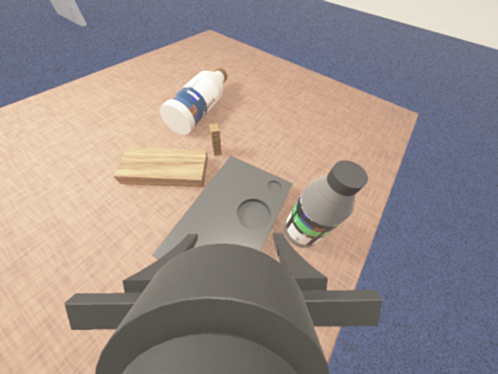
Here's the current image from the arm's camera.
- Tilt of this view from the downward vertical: 33°
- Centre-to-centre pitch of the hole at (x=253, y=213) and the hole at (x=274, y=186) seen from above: 5.7 cm
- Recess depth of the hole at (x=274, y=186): 0.4 cm
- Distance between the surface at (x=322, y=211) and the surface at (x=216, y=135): 20.6 cm
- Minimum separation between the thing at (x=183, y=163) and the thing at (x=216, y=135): 1.2 cm
